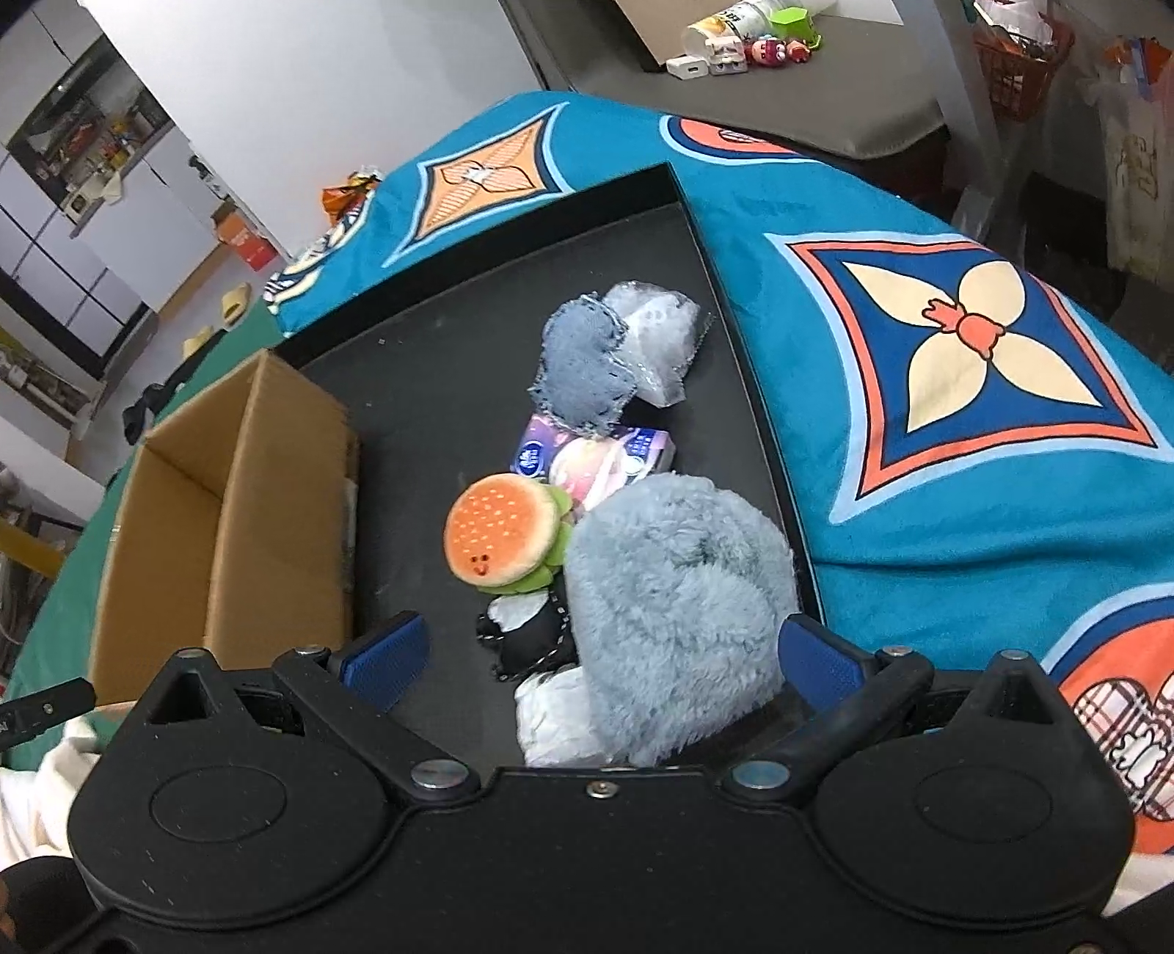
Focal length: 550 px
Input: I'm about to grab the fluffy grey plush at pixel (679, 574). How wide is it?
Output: about 0.072 meters
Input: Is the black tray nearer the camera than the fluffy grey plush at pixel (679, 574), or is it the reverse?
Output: the fluffy grey plush
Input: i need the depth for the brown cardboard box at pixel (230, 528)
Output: about 0.206 meters
